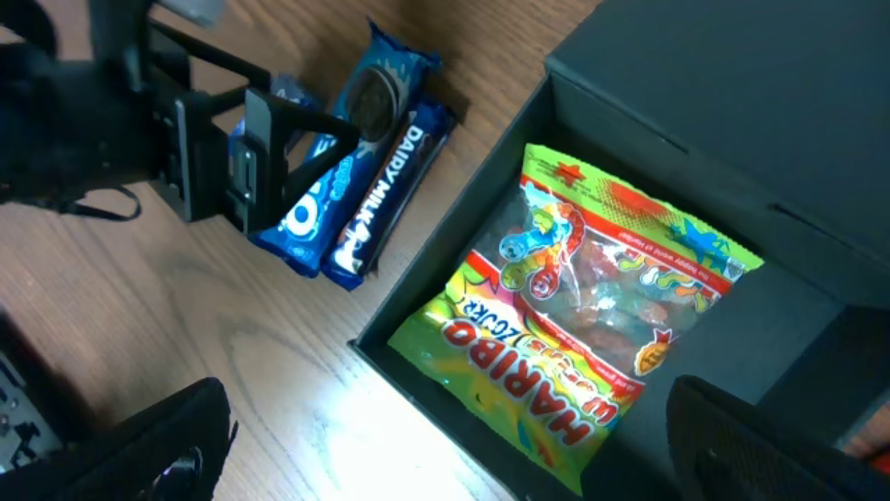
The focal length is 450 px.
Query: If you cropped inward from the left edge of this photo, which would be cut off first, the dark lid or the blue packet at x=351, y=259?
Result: The blue packet.
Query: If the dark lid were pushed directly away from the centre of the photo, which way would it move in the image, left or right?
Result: Right.
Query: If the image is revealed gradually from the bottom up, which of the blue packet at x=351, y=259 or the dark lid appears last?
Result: The dark lid.
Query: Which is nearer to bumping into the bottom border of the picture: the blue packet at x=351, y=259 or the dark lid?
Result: The blue packet.
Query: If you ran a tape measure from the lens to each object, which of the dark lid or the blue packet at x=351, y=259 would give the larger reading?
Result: The blue packet.
